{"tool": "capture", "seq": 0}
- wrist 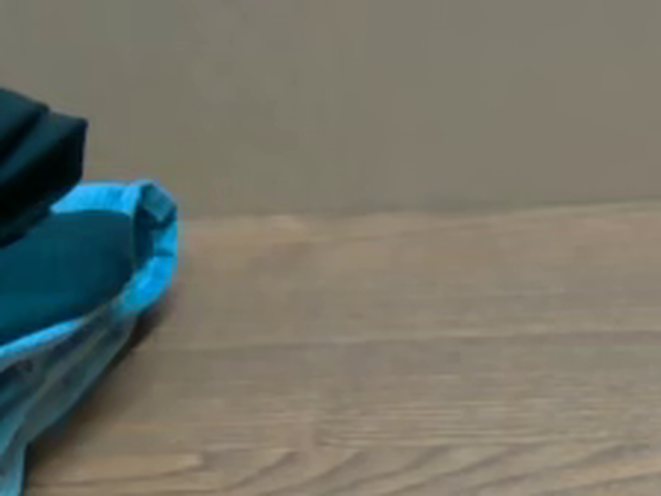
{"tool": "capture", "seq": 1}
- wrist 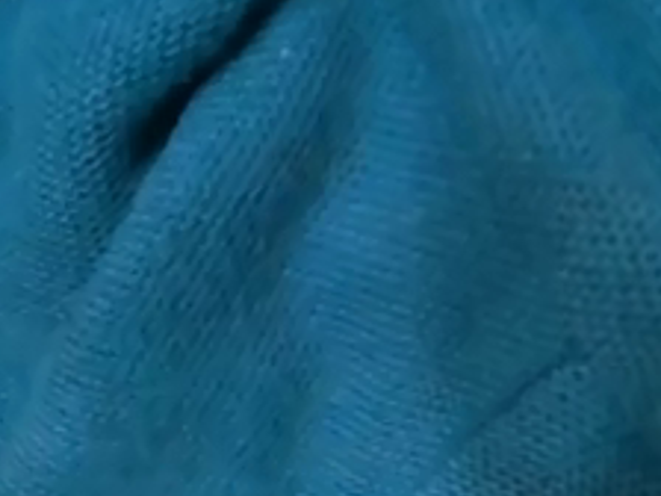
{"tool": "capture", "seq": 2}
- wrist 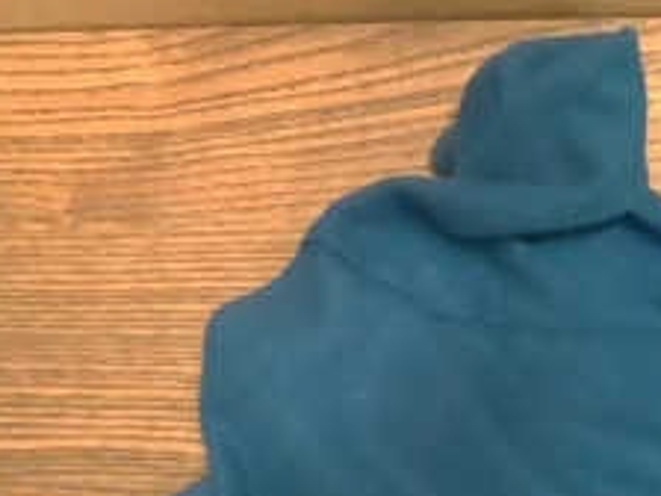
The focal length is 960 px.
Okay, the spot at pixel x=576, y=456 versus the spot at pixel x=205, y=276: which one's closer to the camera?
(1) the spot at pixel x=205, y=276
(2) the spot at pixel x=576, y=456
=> (2) the spot at pixel x=576, y=456
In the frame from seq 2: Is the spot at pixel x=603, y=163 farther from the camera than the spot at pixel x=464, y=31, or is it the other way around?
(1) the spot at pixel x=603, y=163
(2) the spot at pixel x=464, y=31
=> (2) the spot at pixel x=464, y=31
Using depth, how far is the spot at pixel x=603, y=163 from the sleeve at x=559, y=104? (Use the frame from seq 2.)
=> 2.5 cm
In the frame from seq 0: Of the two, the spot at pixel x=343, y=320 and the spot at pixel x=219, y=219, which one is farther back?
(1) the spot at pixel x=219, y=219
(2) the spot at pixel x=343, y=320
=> (1) the spot at pixel x=219, y=219
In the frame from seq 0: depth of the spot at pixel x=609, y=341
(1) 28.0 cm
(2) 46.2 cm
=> (2) 46.2 cm
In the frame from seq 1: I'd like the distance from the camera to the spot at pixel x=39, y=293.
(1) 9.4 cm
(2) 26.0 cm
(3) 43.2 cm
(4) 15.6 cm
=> (1) 9.4 cm
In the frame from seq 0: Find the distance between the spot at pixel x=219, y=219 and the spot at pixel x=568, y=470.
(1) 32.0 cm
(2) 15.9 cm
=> (1) 32.0 cm
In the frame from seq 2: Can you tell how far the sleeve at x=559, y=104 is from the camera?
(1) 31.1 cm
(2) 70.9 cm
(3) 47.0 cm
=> (1) 31.1 cm
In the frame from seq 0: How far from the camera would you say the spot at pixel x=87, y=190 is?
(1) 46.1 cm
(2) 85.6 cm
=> (1) 46.1 cm
